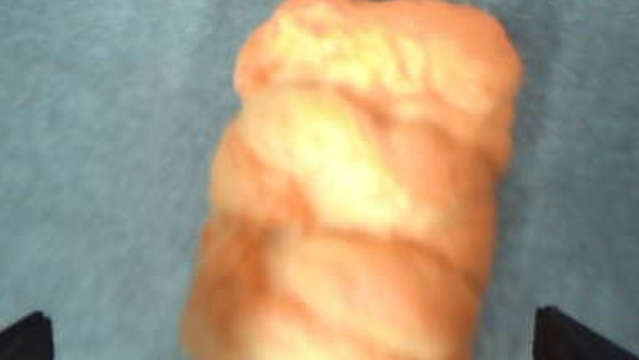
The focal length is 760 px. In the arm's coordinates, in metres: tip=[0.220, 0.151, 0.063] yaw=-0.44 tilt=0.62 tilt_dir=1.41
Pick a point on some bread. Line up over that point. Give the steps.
Bread: pixel (345, 271)
Where the gripper would land: (307, 334)
Offset right in the picture ≈ 0.006 m
Offset up in the picture ≈ 0.010 m
Picture right, in the arm's axes = (cos(yaw), sin(yaw)) = (cos(-0.44), sin(-0.44)) = (0.905, -0.426)
Picture up, in the arm's axes = (-sin(yaw), cos(yaw)) = (0.426, 0.905)
Move = offset right * picture right + offset up * picture up = 0.006 * (0.905, -0.426) + 0.010 * (0.426, 0.905) = (0.010, 0.006) m
Target = tip + move = (0.220, 0.151) + (0.010, 0.006) = (0.230, 0.157) m
Distance to move = sqrt(0.010^2 + 0.006^2) = 0.012 m
Lined up already (within 0.02 m)? 0.012 < 0.02, so yes
